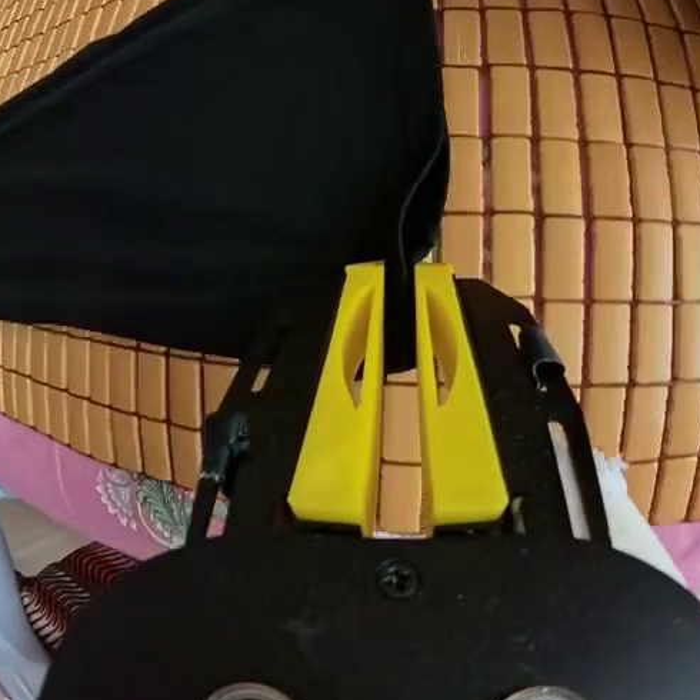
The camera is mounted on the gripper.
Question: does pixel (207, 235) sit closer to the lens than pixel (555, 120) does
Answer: no

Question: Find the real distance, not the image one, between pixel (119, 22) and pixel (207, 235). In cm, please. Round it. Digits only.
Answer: 20

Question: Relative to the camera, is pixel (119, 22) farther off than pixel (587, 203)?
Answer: yes

